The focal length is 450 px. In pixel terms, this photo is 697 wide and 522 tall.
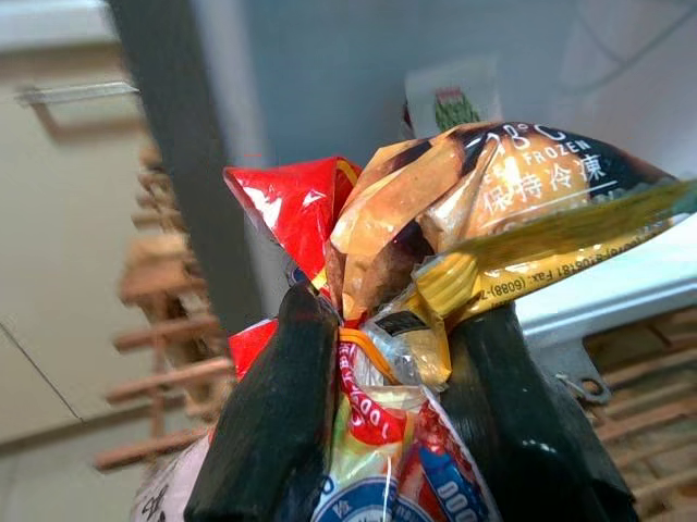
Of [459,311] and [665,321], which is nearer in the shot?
[459,311]

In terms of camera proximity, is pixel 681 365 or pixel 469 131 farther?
pixel 681 365

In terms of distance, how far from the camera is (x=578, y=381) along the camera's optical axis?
0.935ft

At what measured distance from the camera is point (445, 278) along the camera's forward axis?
0.231ft

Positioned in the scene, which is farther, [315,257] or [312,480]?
[315,257]

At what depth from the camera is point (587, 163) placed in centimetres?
7.0

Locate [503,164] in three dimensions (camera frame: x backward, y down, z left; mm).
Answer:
(-71, -15, -24)

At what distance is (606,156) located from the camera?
0.234ft

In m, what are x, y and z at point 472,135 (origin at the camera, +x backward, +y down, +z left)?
(-0.077, -0.022, -0.021)

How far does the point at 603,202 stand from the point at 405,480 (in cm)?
5.0

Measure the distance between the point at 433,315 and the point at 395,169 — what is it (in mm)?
30

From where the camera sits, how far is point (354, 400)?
7.0cm

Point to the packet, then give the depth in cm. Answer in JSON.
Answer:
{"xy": [457, 227], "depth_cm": 7.0}

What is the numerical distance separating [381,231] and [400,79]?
0.274 metres

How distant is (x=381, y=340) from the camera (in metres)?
0.078

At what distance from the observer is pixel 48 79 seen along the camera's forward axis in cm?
48.9

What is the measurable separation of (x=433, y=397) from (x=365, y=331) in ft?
0.054

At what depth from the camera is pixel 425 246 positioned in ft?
0.251
